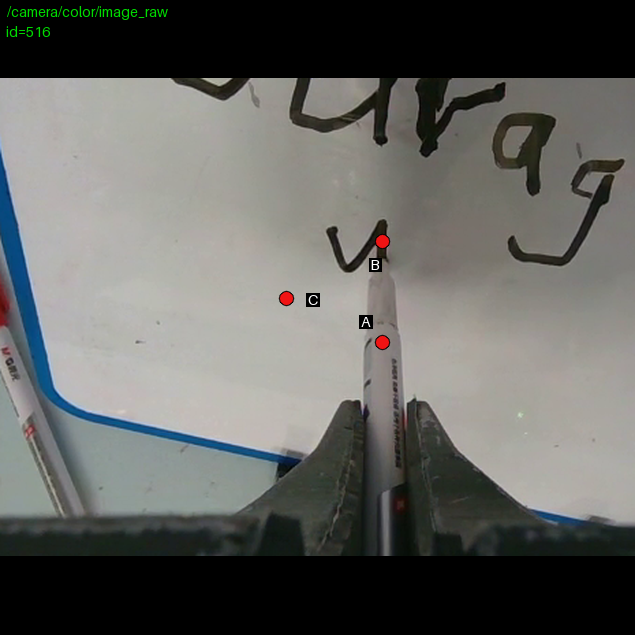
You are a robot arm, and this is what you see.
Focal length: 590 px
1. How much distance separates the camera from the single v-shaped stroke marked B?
Approx. 173 mm
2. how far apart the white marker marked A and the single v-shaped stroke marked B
Approx. 37 mm
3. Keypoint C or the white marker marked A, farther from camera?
Keypoint C
